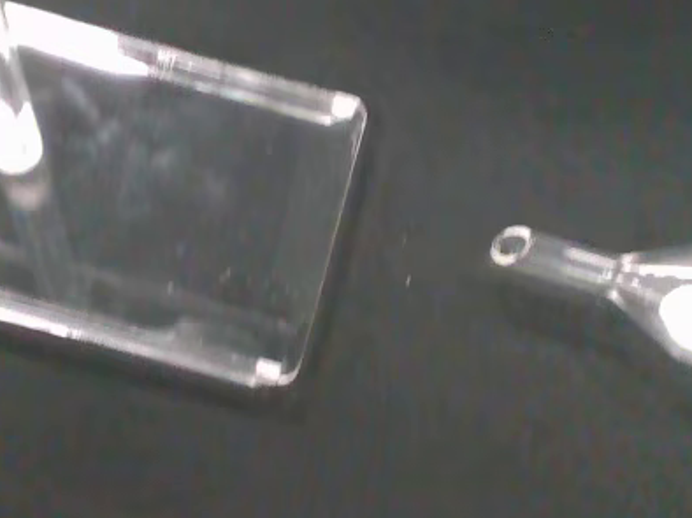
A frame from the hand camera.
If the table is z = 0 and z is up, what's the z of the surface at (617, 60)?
0.0 in.

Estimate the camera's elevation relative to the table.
11.6 in.

